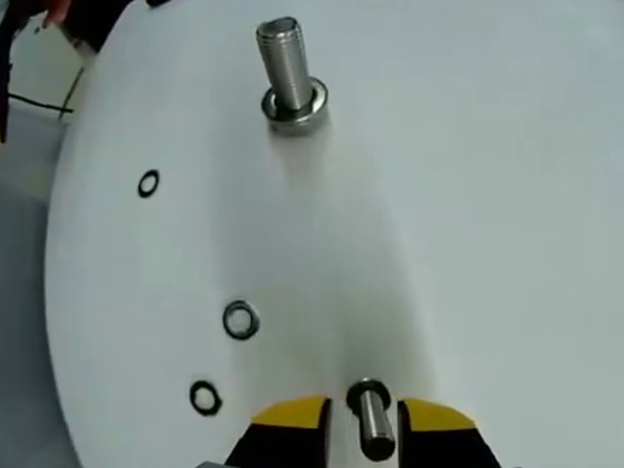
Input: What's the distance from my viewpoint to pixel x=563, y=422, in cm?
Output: I'd say 10 cm.
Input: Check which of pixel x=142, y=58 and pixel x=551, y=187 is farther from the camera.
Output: pixel x=142, y=58
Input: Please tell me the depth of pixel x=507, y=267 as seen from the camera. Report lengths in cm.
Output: Looks like 13 cm.
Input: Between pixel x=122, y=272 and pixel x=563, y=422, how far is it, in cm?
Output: roughly 27 cm
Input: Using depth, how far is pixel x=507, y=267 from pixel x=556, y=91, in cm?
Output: Estimated: 17 cm.
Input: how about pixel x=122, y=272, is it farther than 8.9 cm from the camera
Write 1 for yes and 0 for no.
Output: 1
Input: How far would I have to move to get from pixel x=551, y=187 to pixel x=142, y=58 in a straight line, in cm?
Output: Estimated: 36 cm.
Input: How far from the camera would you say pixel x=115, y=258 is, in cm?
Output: Approximately 16 cm.
